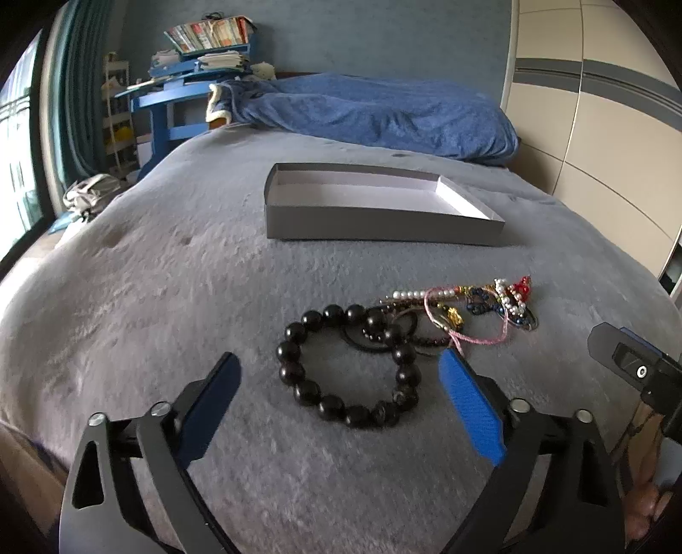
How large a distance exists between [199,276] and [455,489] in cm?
22.9

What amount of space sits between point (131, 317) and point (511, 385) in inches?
10.69

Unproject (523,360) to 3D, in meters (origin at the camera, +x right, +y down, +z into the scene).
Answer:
(0.135, 0.058, 0.154)

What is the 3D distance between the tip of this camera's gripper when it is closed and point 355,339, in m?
0.036

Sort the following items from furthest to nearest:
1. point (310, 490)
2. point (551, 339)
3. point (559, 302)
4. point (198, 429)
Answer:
point (559, 302)
point (551, 339)
point (310, 490)
point (198, 429)

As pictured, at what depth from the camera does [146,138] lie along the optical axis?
50.58 inches

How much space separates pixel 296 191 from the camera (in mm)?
365

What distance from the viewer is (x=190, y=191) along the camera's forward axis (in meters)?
0.338

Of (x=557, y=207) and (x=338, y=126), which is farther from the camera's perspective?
(x=338, y=126)

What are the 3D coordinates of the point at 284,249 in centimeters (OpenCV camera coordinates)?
(-5.3, -3.1, 24.1)

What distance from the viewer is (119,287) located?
0.553 ft

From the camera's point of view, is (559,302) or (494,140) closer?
(559,302)

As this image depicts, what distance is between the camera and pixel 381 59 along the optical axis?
4.229ft

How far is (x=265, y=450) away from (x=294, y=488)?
2.3 centimetres

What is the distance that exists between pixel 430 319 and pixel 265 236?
0.177 m

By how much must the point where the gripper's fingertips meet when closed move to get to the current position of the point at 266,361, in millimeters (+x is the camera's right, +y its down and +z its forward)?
(-43, 11, 13)

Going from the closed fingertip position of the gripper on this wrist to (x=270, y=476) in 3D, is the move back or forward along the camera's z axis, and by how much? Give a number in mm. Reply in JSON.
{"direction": "back", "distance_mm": 40}

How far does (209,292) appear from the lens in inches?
7.20

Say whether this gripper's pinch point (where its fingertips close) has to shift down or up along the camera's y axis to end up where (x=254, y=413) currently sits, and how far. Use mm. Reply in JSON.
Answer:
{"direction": "down", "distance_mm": 32}

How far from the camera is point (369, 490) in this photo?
8.9cm

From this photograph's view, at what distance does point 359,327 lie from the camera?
174mm

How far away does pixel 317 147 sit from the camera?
67.5 centimetres

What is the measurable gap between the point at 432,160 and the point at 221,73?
1.162 metres

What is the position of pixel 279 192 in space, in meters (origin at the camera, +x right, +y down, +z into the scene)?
(-0.089, -0.130, 0.358)

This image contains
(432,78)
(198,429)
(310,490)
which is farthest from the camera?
(432,78)

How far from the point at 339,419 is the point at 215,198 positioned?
1.083 feet

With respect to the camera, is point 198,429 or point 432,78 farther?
point 432,78
